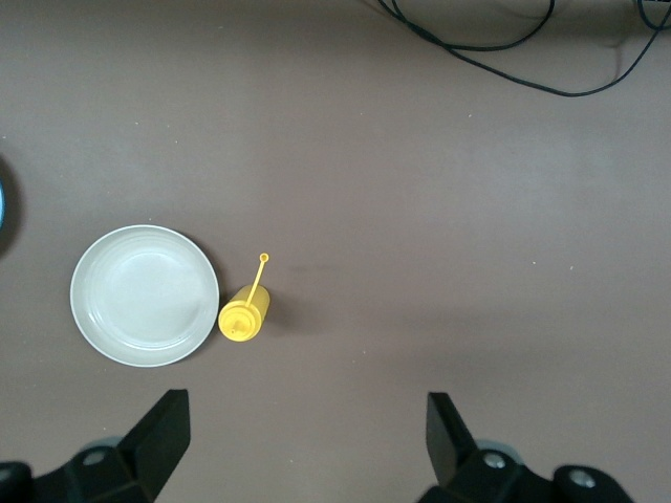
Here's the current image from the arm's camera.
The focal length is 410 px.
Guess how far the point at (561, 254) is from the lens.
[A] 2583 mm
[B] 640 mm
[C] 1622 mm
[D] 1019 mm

B

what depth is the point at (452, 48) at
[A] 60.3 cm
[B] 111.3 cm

A

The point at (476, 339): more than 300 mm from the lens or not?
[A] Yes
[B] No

A

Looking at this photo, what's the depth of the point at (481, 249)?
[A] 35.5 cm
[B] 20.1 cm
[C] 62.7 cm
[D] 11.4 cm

C

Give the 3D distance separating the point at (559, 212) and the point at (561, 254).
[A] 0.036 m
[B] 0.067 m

B

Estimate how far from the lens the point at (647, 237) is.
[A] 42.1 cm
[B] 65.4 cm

B

